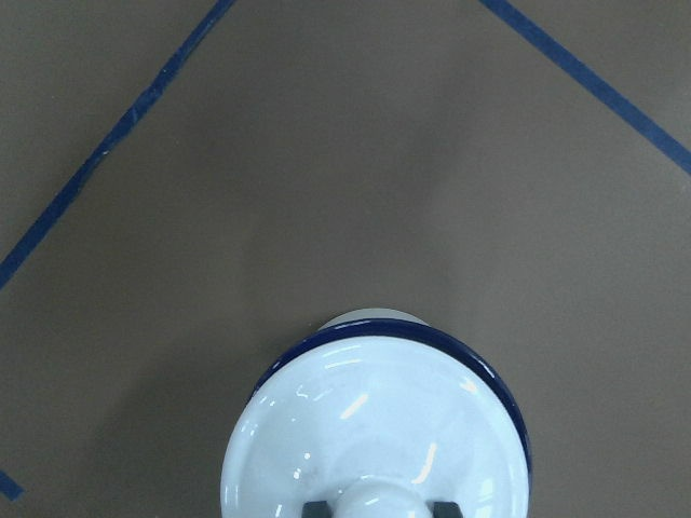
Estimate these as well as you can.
> Tell me how far into the scene the surface at x=55, y=138 sits, measured from the camera.
A. 289 mm B. 551 mm
A.
> The surface at x=617, y=351 from the surface at x=474, y=39, distance?
A. 190 mm B. 328 mm C. 564 mm D. 110 mm
A.
> Any idea how far the surface at x=3, y=185 is from the surface at x=542, y=249?
A. 156 mm B. 616 mm C. 310 mm D. 1223 mm
C.
> How far does the surface at x=363, y=33 sit from the surface at x=55, y=138?
A. 186 mm B. 42 mm C. 88 mm
A.
> From the camera, how far is the surface at x=686, y=460?
A. 416 mm B. 276 mm
B.
> What is the distance between the camera and the surface at x=3, y=185?
A. 500 mm B. 290 mm C. 861 mm D. 169 mm
B.
> What distance is the surface at x=474, y=39 from the camera at?
A. 435 mm B. 279 mm
B.
